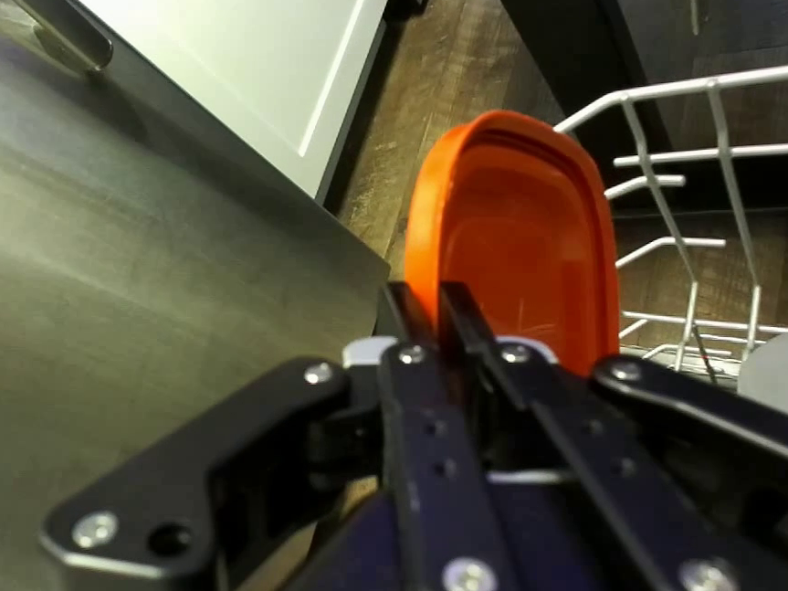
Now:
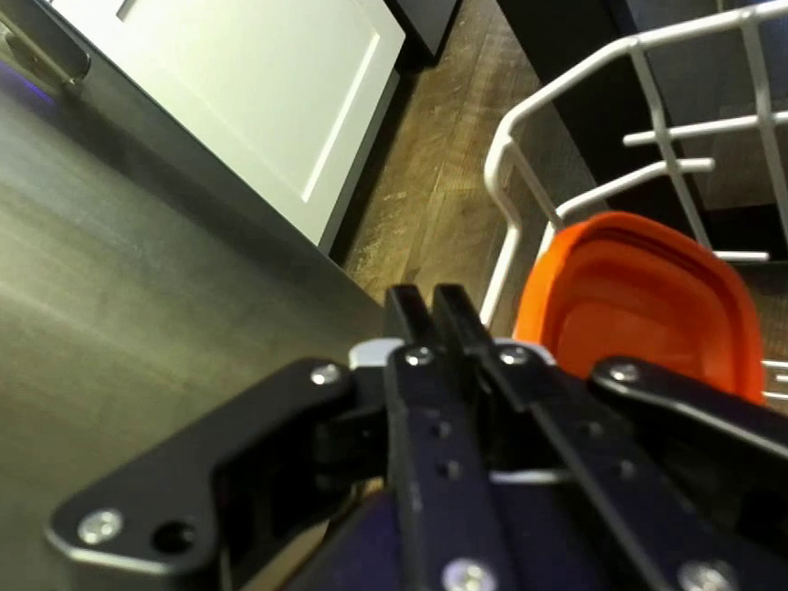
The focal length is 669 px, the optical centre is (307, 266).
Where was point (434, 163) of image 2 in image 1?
[422, 114]
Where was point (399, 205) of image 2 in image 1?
[390, 154]
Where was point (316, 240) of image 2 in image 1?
[313, 194]
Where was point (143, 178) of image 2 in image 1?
[163, 152]
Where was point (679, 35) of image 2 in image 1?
[660, 93]
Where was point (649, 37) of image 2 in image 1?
[636, 93]
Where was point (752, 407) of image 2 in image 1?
on the gripper
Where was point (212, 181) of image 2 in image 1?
[224, 150]
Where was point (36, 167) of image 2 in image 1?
[69, 150]
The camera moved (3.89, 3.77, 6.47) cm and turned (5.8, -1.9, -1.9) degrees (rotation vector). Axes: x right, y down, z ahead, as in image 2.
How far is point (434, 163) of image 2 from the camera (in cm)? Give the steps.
In image 1: (422, 114)
Lens distortion: small
Corrected for the turn = (422, 114) rotated by (-5.8, 1.9, 1.9) degrees = (447, 187)
Disparity in y = 187 − 163 = 24 px
Pixels from centre = 187 − 266 = -79 px
Depth = (focal length × move down − pixels from centre × move ahead) / disparity = (669 × 3.77 − (-79) × 6.47) / 24 = (2522.13 − (-511.13)) / 24 = 3033.26 / 24 = 126.4 cm
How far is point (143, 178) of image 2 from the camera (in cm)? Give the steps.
In image 1: (163, 152)
Lens distortion: small
Corrected for the turn = (163, 152) rotated by (-5.8, 1.9, 1.9) degrees = (190, 217)
Disparity in x = 190 − 143 = 47 px
Pixels from centre = 190 − 307 = -117 px
Depth = (focal length × move right − pixels from centre × move ahead) / disparity = (669 × 3.89 − (-117) × 6.47) / 47 = (2602.41 − (-756.99)) / 47 = 3359.4 / 47 = 71.5 cm
